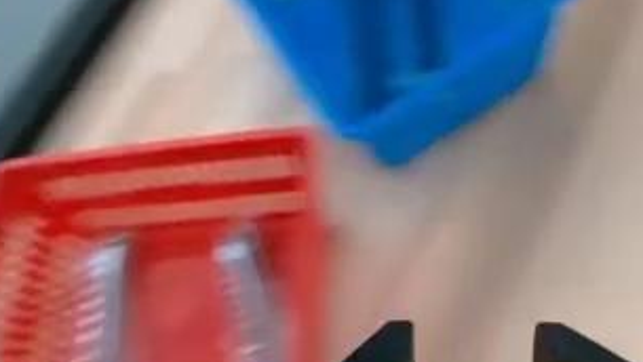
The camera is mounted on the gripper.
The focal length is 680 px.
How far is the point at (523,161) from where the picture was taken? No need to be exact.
30 centimetres.
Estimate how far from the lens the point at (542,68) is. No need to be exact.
32 centimetres.
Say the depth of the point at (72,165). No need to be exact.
31 centimetres.
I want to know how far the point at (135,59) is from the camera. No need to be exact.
41 centimetres.
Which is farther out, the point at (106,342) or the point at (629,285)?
The point at (106,342).
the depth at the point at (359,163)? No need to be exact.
33 centimetres.
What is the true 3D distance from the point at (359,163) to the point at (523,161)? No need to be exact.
8 centimetres.
